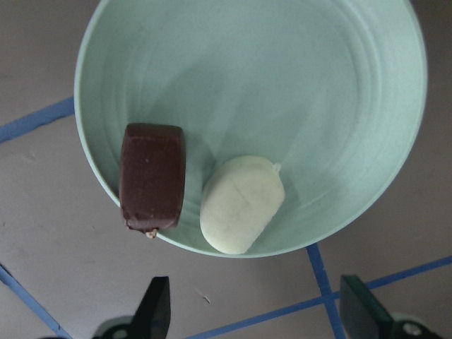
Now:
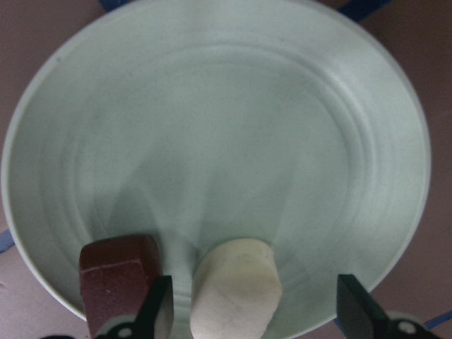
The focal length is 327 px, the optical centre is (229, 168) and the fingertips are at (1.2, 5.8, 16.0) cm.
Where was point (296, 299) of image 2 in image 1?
[286, 223]
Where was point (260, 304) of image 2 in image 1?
[265, 203]
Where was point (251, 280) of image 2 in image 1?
[262, 181]
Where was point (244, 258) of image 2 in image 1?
[258, 166]
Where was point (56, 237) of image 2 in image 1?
[103, 114]
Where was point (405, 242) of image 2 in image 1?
[388, 181]
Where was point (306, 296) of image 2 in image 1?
[295, 222]
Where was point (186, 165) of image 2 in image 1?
[226, 77]
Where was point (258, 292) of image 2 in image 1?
[265, 193]
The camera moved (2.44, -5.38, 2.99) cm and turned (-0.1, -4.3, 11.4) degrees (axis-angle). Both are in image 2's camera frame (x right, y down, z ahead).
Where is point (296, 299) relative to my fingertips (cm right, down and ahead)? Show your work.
Same point in image 1: (286, 223)
Lens distortion: small
Without the rotation = (286, 223) rotated by (0.1, 4.3, -11.4) degrees = (321, 208)
Parallax in y = 208 - 299 = -91 px
Pixels from centre = 208 - 168 = 40 px
Depth = (focal length · move down - pixels from centre · move ahead) / parallax = (327 · (-5.38) - 40 · 2.99) / (-91) = (-1759.26 - 119.6) / (-91) = -1878.86 / (-91) = 20.6 cm
Right of the camera = (x - centre x) · depth / focal length = (296 - 229) · 20.6 / 327 = 4.2 cm
Down from the camera = (y - centre y) · depth / focal length = (299 - 168) · 20.6 / 327 = 8.3 cm
From the fingertips = (right, down, depth) - fingertips = (4.2, 8.3, 20.6) - (1.2, 5.8, 16.0) = (3.0, 2.5, 4.6) cm
Is that point where the fingertips would close? no
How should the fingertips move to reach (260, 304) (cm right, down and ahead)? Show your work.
Same point in image 1: (265, 203)
Lens distortion: small
Without the rotation = (265, 203) rotated by (0.1, 4.3, -11.4) degrees = (296, 192)
Parallax in y = 192 - 304 = -112 px
Pixels from centre = 192 - 168 = 24 px
Depth = (focal length · move down - pixels from centre · move ahead) / parallax = (327 · (-5.38) - 24 · 2.99) / (-112) = (-1759.26 - 71.76) / (-112) = -1831.02 / (-112) = 16.3 cm
Right of the camera = (x - centre x) · depth / focal length = (260 - 229) · 16.3 / 327 = 1.5 cm
Down from the camera = (y - centre y) · depth / focal length = (304 - 168) · 16.3 / 327 = 6.8 cm
From the fingertips = (right, down, depth) - fingertips = (1.5, 6.8, 16.3) - (1.2, 5.8, 16.0) = (0.3, 1.0, 0.3) cm
Is that point where the fingertips would close? yes
